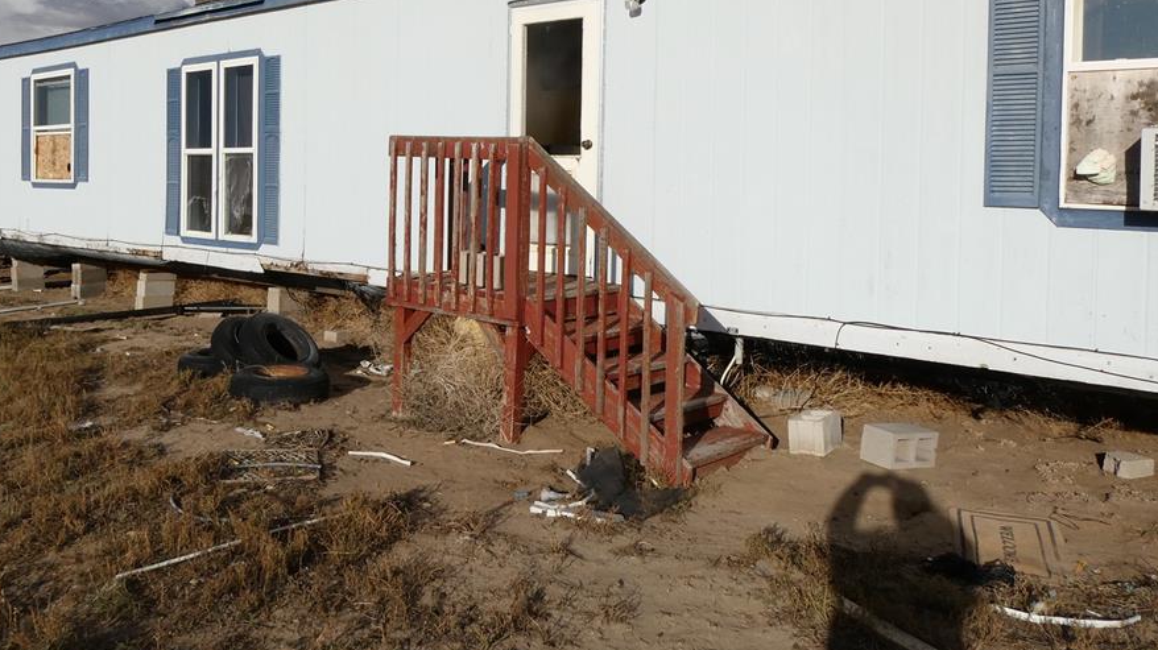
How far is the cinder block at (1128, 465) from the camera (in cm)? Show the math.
Endpoints: (1102, 461), (1155, 471)
True size ≈ 30.2 cm
Size in pixels = √((1155 − 1102)² + (471 − 461)²) = 54 px
Focal length ≈ 940 px
Distance = focal length × true size ÷ size in pixels = 940 × 30.2 ÷ 54 = 525.7 cm
